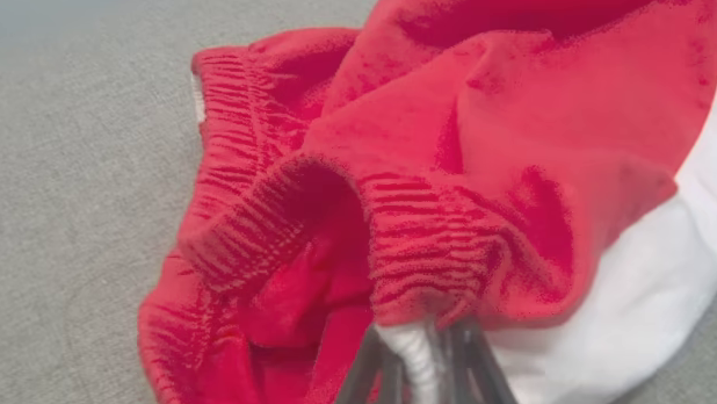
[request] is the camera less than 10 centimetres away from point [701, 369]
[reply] no
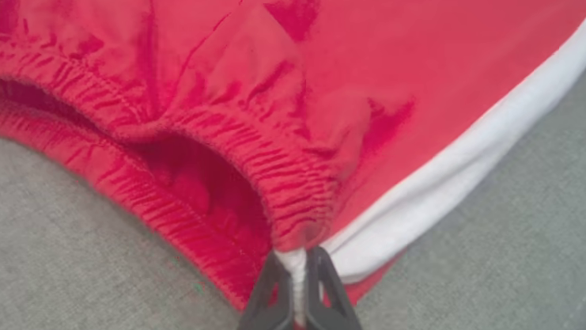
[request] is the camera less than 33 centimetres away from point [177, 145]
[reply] yes
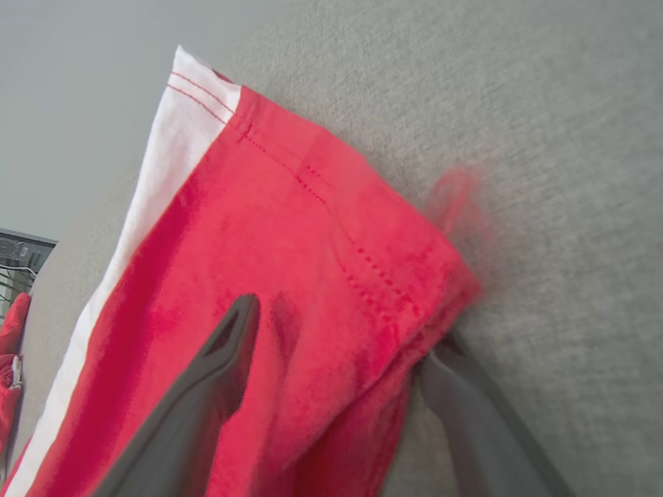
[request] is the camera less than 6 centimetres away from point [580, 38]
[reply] no
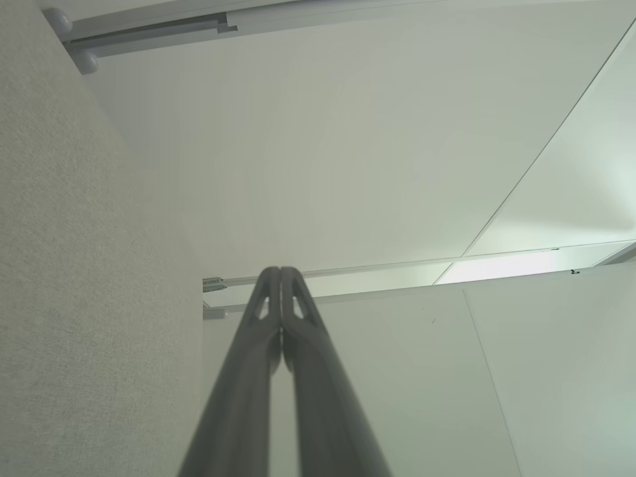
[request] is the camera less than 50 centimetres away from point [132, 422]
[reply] yes
